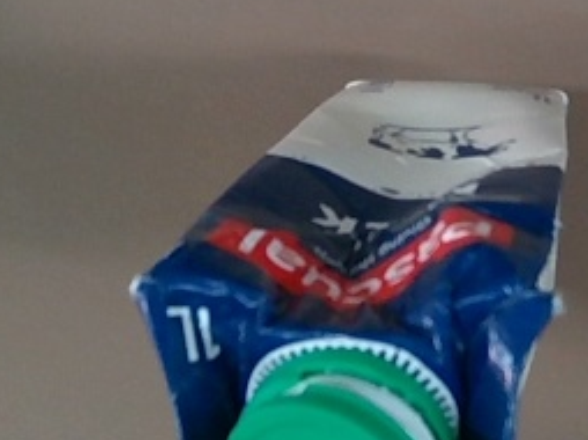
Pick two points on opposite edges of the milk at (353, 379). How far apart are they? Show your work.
Actual span ≈ 4.7 cm
Endpoints: (164, 373), (521, 385)
Span in pixels = sqrt((521 - 164)^2 + (385 - 373)^2) = 357 px
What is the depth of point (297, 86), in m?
0.381
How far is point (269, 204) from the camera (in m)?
0.149
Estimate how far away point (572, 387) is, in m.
0.411
